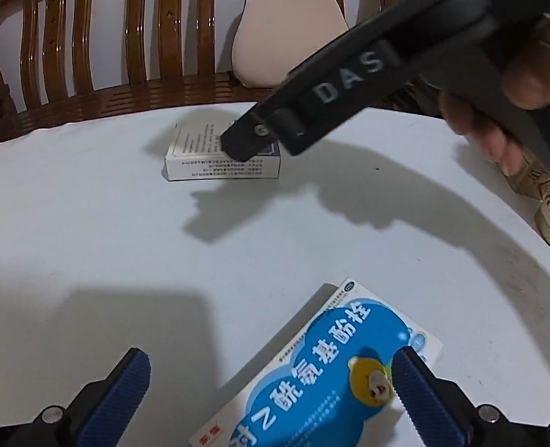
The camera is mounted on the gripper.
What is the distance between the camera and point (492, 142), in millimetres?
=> 108
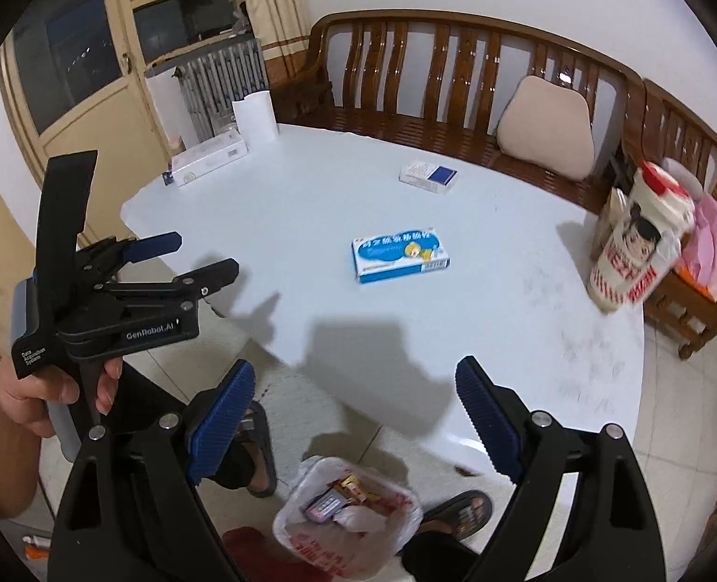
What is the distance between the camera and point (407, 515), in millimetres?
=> 404
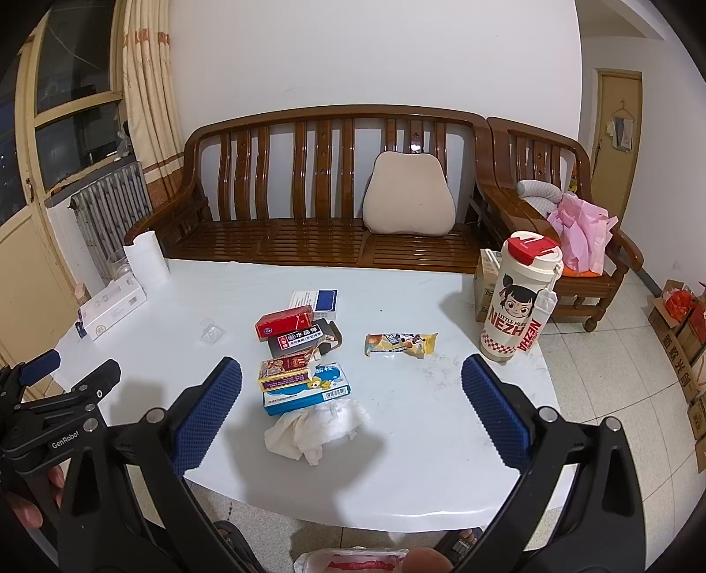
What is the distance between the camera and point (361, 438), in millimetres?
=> 296
